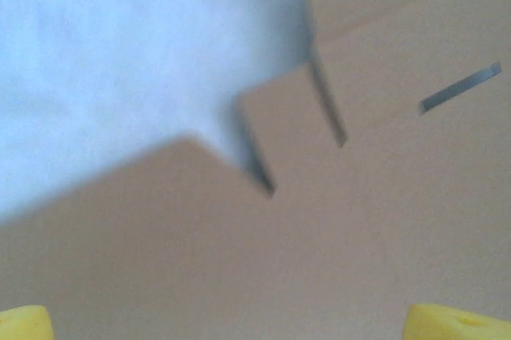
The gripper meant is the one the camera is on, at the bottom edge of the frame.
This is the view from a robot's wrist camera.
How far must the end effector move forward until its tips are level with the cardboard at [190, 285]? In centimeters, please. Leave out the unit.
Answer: 8.0
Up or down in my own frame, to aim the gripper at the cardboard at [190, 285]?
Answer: down
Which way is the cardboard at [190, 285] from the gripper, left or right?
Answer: left
